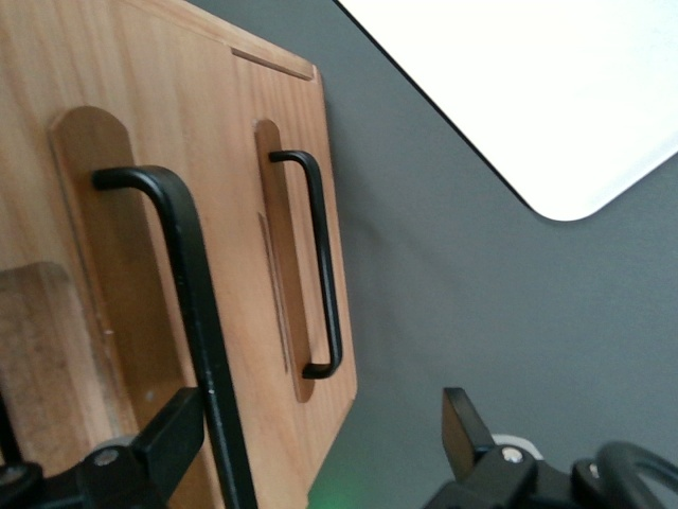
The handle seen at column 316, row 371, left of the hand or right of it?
Left, that's it.

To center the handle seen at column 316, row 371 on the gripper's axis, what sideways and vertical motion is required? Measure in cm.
It's 1.2 cm left and 5.5 cm down.

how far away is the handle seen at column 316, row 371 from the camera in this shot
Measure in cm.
It's about 30.9 cm away.

